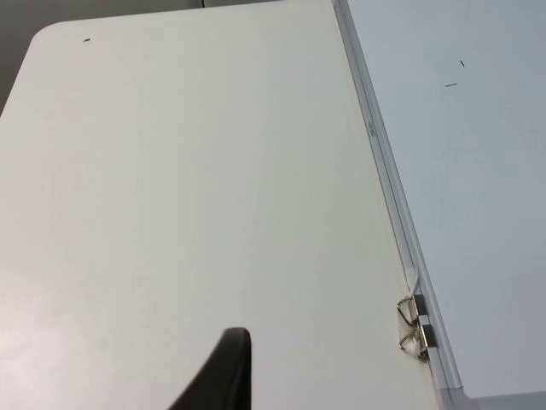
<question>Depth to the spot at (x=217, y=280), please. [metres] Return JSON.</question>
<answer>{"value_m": 0.467}</answer>
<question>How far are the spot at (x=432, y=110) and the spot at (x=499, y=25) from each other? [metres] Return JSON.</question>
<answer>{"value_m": 0.184}</answer>
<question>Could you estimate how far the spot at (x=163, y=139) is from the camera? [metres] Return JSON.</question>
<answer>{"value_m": 0.588}</answer>
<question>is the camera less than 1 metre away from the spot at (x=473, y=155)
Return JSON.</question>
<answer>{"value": true}</answer>
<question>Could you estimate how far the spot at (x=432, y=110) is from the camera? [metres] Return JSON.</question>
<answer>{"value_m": 0.570}</answer>
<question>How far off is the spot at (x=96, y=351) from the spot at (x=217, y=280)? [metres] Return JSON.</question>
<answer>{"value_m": 0.114}</answer>
